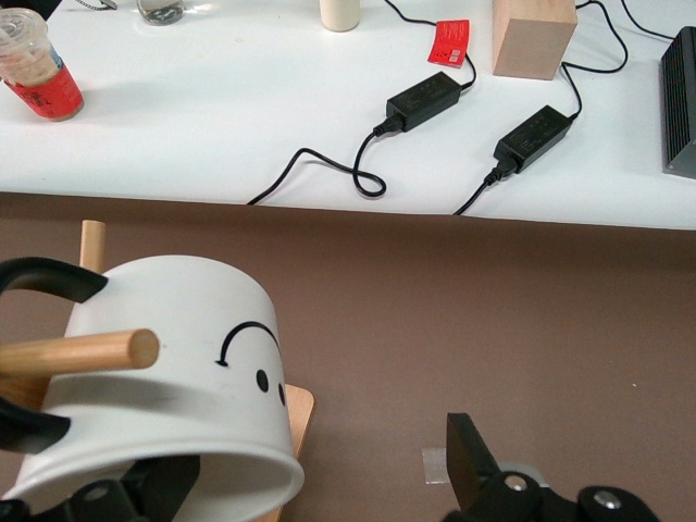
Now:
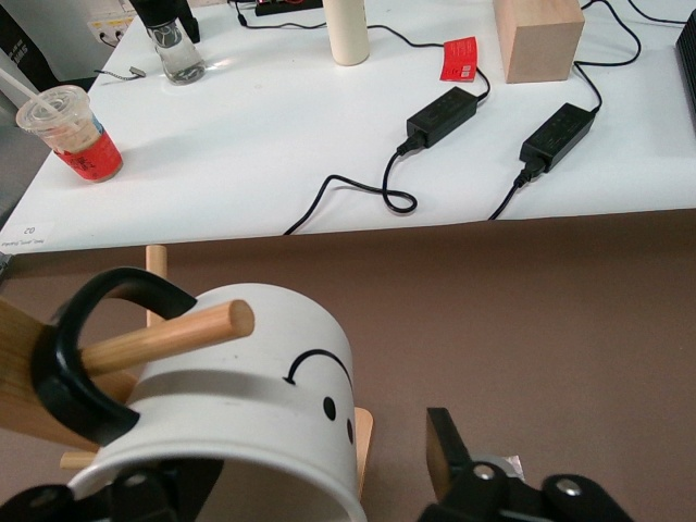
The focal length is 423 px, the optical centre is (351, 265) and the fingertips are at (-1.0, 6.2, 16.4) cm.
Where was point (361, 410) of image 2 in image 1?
[303, 391]
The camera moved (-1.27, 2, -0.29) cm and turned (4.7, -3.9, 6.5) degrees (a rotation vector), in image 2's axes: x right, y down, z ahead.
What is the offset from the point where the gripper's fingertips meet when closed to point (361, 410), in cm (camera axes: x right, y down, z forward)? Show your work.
In image 1: (303, 391)
Lens distortion: small
Corrected for the turn = (303, 391) rotated by (-4.7, 3.9, -6.5) degrees = (348, 432)
Shift in y = 432 - 410 = 22 px
Pixels from centre = 432 - 265 = 167 px
Depth = (focal length · move down - pixels from centre · move ahead) / shift = (423 · 2 - 167 · (-0.29)) / 22 = (846 - (-48.43)) / 22 = 894.43 / 22 = 40.7 cm
Right of the camera = (x - centre x) · depth / focal length = (361 - 351) · 40.7 / 423 = 1.0 cm
Down from the camera = (y - centre y) · depth / focal length = (410 - 265) · 40.7 / 423 = 14.0 cm
From the fingertips = (right, down, depth) - fingertips = (1.0, 14.0, 40.7) - (-1.0, 6.2, 16.4) = (2.0, 7.8, 24.3) cm
Is that point where the fingertips would close? no
